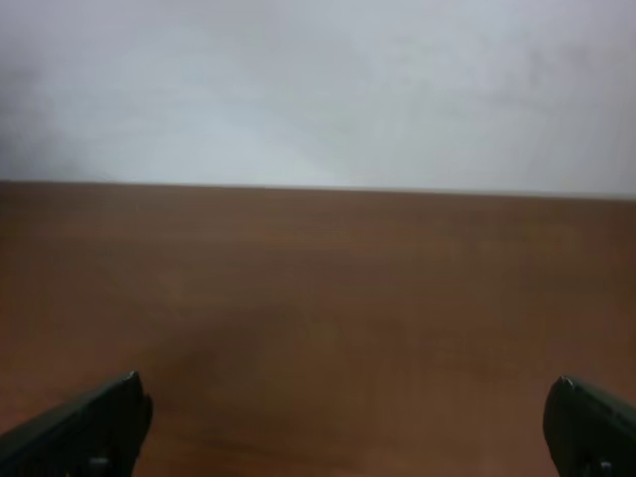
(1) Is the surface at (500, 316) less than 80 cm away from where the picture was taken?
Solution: yes
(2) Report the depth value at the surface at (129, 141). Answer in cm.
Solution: The surface at (129, 141) appears at a camera distance of 66.4 cm.
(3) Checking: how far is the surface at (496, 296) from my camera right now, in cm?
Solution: The surface at (496, 296) has a depth from the camera of 43.3 cm.
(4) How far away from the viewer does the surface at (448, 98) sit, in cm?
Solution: The camera sees the surface at (448, 98) at a depth of 53.7 cm.
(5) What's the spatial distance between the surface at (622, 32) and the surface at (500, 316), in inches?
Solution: Between the surface at (622, 32) and the surface at (500, 316), the distance is 13.9 in.
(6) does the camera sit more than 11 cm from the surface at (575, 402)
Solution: no
